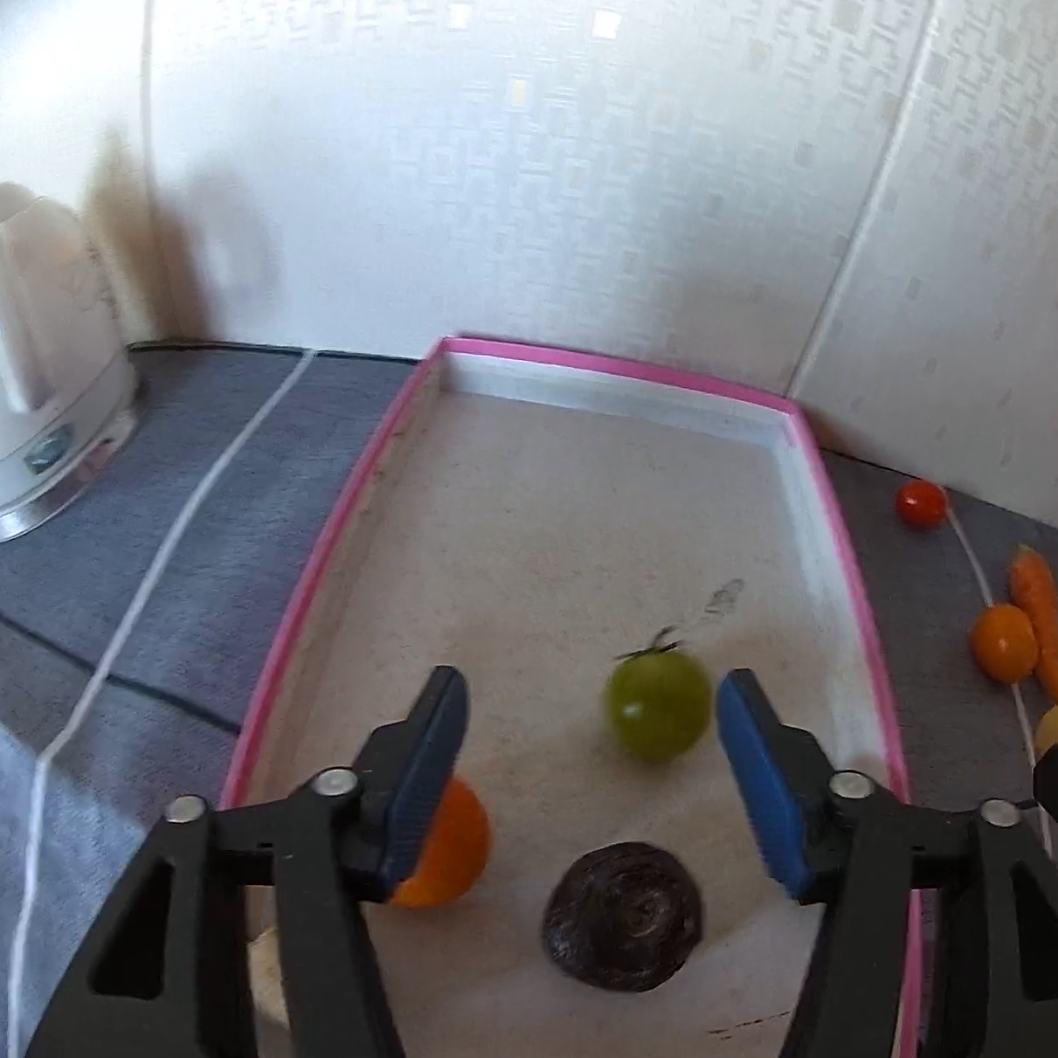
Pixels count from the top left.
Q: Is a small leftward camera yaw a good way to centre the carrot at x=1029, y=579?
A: no
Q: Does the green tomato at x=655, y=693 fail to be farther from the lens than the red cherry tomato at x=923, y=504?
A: yes
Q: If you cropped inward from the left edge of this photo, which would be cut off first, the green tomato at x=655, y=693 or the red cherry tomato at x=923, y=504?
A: the green tomato
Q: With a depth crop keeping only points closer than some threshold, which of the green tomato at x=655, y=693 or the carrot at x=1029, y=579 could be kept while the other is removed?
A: the green tomato
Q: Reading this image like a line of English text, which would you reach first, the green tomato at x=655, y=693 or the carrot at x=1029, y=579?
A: the green tomato
